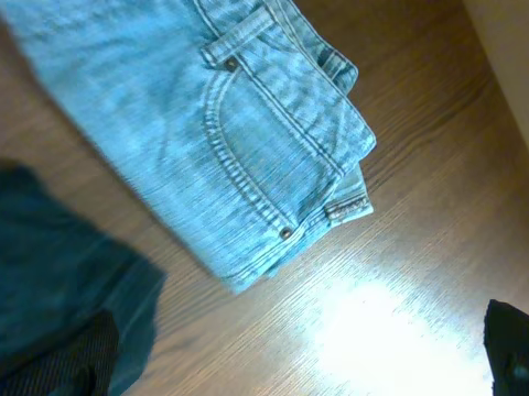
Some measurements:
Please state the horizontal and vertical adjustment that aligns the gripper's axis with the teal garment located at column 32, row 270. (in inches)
left 6 inches and down 2 inches
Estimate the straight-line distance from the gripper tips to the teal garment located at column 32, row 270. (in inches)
7 inches
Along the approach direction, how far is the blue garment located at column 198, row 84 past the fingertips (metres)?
0.15 metres
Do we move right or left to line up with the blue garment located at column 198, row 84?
left
